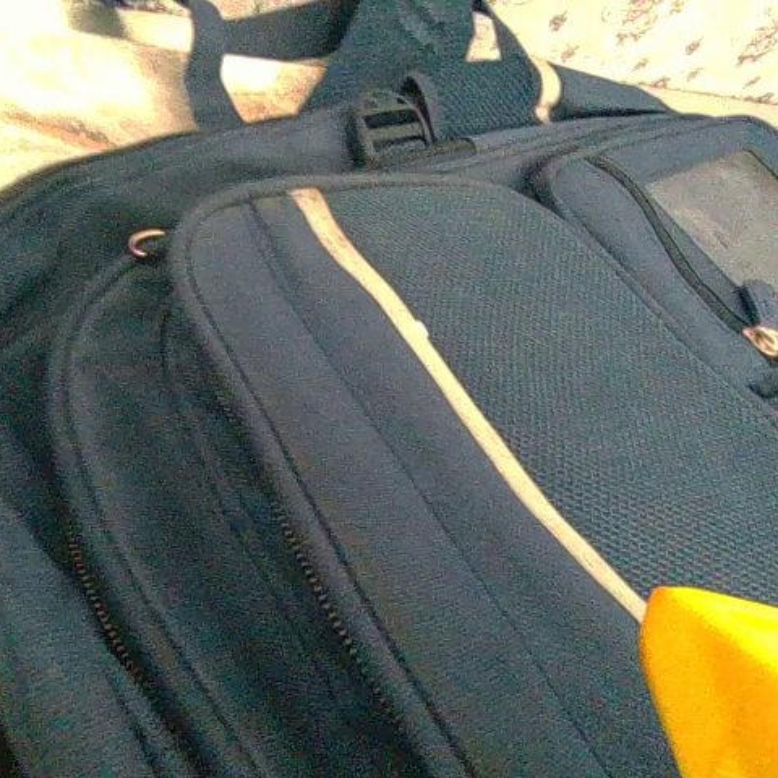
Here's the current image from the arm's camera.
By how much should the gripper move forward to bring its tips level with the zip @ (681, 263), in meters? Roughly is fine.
Close to 0.17 meters.

